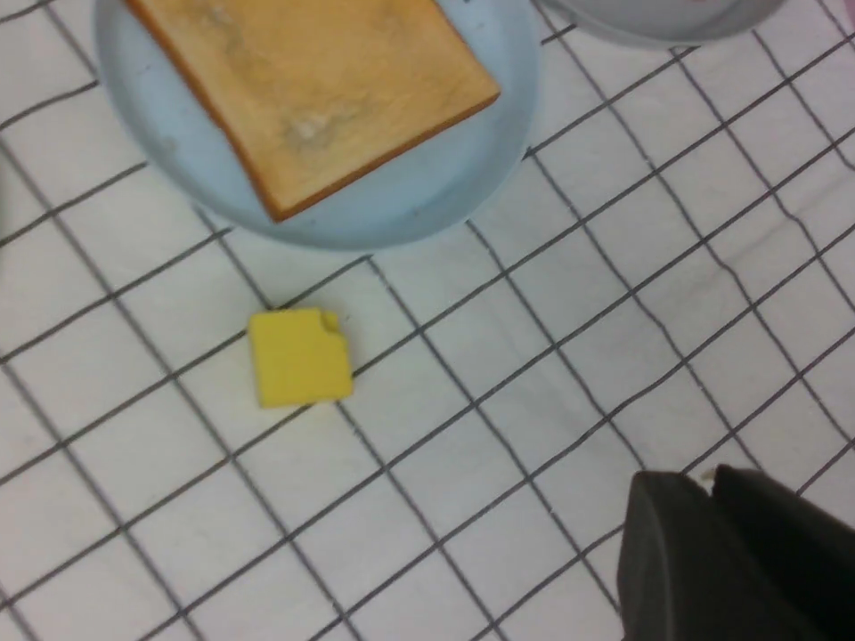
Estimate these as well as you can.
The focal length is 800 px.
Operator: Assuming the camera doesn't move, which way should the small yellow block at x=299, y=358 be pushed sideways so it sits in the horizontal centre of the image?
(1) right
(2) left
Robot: (1)
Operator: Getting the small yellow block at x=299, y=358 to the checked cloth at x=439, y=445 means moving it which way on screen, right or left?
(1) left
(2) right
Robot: (2)
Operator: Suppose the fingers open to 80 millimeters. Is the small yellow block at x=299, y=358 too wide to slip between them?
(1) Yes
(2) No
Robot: (2)
